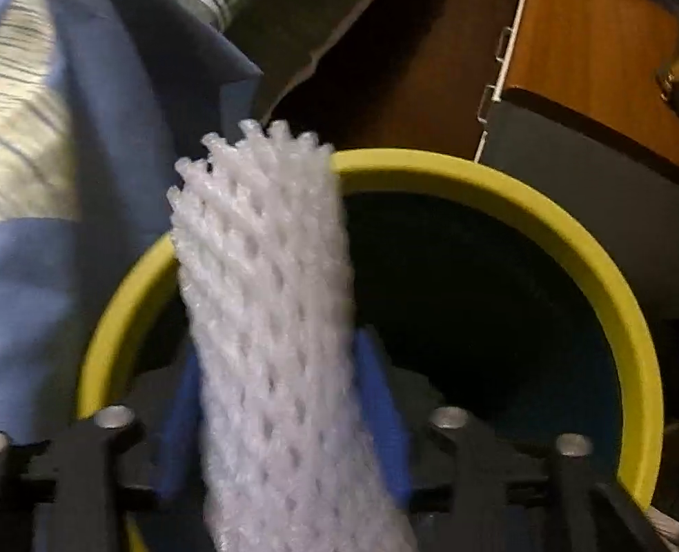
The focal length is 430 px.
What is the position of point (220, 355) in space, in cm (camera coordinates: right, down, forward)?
(-2.8, 1.9, 9.7)

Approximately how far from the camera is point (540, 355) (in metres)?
0.200

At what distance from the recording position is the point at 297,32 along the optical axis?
0.758 m

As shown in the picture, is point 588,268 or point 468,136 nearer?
point 588,268

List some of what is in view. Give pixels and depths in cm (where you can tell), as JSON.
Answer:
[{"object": "yellow-rimmed bin", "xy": [595, 250], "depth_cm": 15.7}, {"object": "wooden cabinet", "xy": [595, 43], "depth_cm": 38.8}, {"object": "white foam net", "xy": [263, 250]}]

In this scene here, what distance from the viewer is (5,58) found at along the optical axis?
6.09 inches

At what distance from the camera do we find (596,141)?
0.354m

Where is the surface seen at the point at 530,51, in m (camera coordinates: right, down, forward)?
(0.219, -0.235, 0.383)

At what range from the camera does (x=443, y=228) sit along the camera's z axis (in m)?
0.194

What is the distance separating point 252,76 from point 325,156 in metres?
0.246

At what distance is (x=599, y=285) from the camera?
0.154 metres

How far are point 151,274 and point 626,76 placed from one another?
0.512 meters

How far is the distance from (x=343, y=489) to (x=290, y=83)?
2.839ft

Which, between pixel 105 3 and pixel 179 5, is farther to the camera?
pixel 179 5

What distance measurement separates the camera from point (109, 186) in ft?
0.632

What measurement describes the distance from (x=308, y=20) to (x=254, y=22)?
186 mm

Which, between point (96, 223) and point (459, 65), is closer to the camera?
point (96, 223)

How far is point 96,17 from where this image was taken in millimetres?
179
